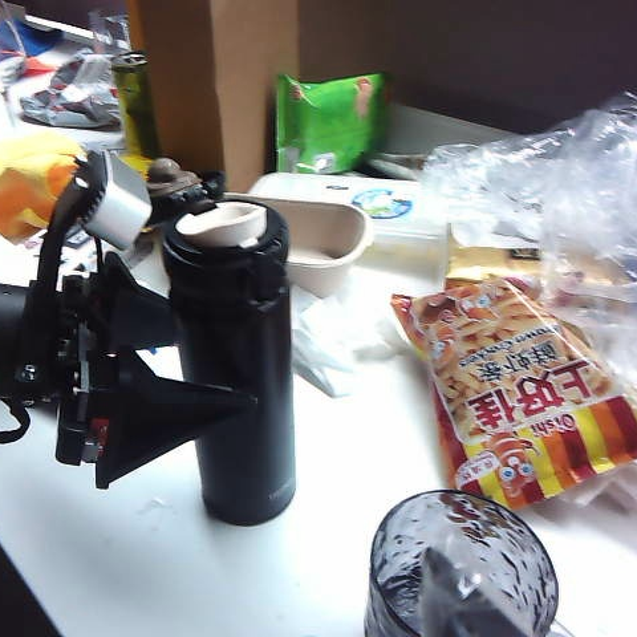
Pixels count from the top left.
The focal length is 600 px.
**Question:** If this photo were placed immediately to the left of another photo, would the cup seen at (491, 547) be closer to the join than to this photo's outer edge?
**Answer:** yes

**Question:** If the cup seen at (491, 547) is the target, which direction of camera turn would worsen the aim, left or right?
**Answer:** left

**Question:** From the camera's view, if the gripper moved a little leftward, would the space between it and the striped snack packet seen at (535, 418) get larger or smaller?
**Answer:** larger

